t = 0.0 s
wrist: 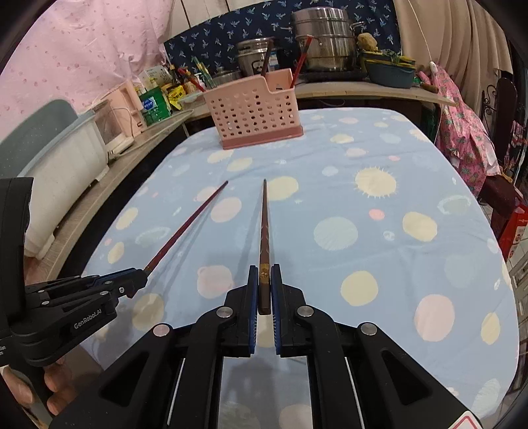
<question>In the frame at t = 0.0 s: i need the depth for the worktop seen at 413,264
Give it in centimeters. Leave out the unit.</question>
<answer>16.1</answer>
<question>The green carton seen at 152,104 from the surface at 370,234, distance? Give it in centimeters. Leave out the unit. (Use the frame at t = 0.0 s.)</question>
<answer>92.2</answer>
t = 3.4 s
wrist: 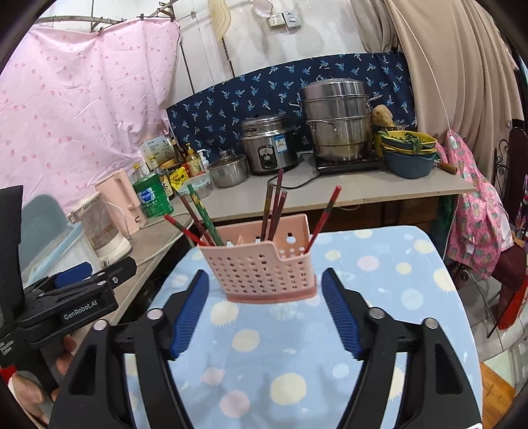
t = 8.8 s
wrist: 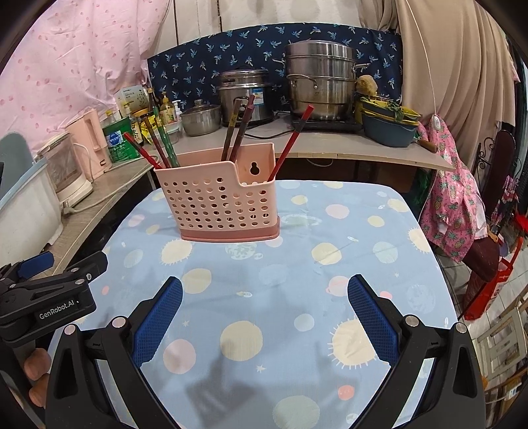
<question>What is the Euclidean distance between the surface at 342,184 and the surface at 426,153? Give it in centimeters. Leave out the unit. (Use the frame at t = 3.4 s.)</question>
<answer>34.0</answer>
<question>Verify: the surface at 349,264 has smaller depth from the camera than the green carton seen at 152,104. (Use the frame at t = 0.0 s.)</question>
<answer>Yes.</answer>
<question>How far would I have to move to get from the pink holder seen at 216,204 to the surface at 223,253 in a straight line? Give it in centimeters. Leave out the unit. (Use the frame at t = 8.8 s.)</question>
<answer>8.1</answer>
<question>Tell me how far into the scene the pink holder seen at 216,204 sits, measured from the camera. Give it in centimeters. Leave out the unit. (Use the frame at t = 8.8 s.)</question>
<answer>30.4</answer>
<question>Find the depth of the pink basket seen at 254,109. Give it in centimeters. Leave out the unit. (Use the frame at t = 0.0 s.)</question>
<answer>36.6</answer>
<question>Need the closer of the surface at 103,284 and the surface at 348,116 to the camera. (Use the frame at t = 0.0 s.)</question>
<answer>surface at 103,284</answer>
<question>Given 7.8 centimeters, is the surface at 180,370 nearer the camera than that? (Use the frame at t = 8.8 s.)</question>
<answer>No.</answer>
